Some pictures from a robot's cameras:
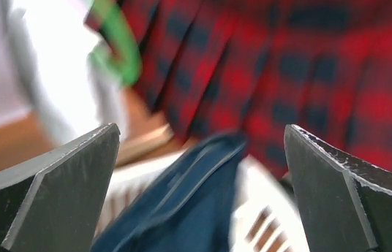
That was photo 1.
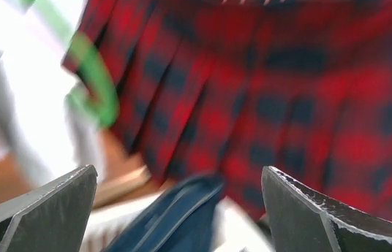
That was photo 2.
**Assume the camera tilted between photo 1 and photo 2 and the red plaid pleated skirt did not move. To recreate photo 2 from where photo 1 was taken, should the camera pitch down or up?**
Up

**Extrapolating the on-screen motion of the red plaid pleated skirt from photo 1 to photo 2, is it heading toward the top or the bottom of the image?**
The bottom

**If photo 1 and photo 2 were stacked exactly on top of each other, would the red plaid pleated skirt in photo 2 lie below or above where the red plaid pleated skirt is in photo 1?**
Below

